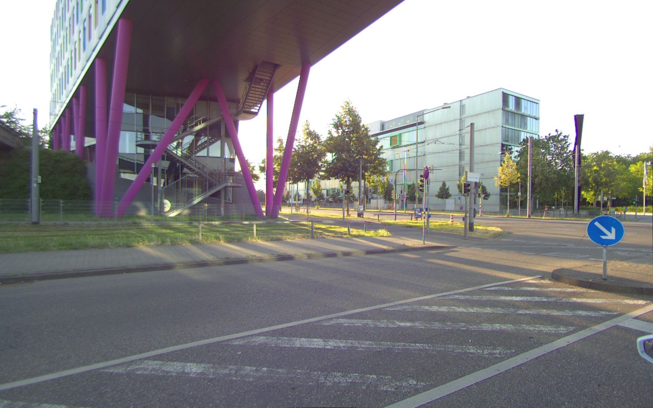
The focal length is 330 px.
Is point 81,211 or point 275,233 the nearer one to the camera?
point 275,233

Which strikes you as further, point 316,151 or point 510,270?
point 316,151

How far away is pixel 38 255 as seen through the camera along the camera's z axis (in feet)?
28.6

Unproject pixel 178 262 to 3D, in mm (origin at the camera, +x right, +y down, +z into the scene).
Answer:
(-3847, 1385, 8563)

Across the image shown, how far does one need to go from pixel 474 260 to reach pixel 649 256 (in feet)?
19.6

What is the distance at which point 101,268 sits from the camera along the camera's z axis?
25.2 feet

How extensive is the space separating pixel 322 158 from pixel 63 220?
34.1 metres

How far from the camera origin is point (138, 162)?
110 feet

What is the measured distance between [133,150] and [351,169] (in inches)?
887

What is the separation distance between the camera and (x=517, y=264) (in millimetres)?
9055

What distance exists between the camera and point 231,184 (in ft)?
112

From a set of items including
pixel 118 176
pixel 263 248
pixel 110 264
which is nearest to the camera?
pixel 110 264

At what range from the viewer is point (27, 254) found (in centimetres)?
874

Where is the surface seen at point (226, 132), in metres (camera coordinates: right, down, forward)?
(-10.92, -7.53, 35.58)

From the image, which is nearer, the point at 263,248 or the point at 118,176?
the point at 263,248

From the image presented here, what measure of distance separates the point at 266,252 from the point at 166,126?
22773 millimetres

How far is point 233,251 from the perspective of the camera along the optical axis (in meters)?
10.3

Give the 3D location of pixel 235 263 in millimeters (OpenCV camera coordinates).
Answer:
(-2523, 1474, 9015)

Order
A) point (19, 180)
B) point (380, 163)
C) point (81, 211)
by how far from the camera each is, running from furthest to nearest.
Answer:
point (380, 163), point (19, 180), point (81, 211)

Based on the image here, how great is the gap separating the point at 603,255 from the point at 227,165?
32297 millimetres

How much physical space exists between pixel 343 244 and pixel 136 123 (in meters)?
29.7

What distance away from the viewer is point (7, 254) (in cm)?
867

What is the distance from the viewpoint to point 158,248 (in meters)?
10.2
